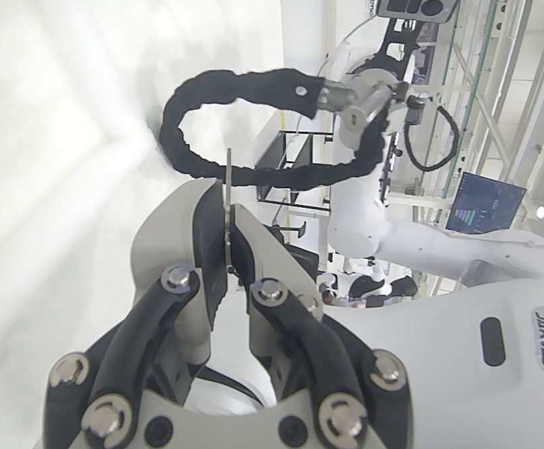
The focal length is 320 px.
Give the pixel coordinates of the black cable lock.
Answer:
(232, 80)

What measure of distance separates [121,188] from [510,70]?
4729 millimetres

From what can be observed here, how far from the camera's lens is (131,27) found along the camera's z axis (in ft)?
0.908

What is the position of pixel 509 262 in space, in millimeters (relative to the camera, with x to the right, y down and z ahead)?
(378, 60, 559)

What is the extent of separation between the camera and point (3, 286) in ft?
0.610

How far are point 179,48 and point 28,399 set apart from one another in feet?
1.257

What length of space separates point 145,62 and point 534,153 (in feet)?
14.968

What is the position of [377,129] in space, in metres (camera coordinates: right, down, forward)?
(0.085, -0.077, 0.268)

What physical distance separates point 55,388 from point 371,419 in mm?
67

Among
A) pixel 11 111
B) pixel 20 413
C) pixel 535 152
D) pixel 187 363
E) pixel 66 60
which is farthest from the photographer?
pixel 535 152

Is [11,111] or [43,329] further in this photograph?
[43,329]

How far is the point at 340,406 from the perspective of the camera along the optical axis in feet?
0.216

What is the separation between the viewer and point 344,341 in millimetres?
86

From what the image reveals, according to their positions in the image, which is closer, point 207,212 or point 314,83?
point 207,212

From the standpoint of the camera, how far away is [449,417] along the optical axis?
0.389 meters

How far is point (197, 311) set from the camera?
0.089 meters

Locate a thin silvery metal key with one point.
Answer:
(226, 198)

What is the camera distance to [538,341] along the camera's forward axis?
39.4 cm

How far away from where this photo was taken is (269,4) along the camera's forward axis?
0.595 m
